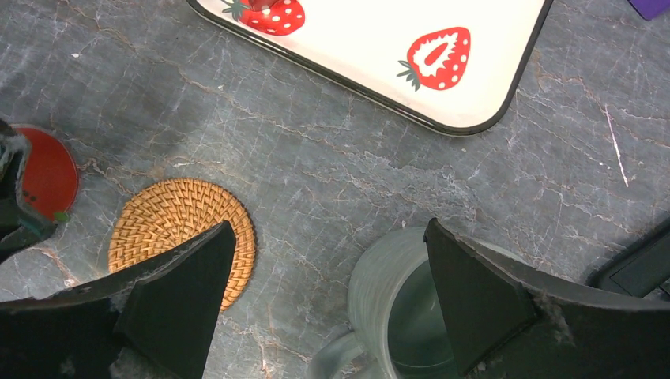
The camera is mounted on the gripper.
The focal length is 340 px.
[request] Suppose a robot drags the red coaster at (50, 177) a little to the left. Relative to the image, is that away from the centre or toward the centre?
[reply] Away from the centre.
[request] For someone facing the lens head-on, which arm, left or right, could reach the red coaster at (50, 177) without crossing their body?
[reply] Right.
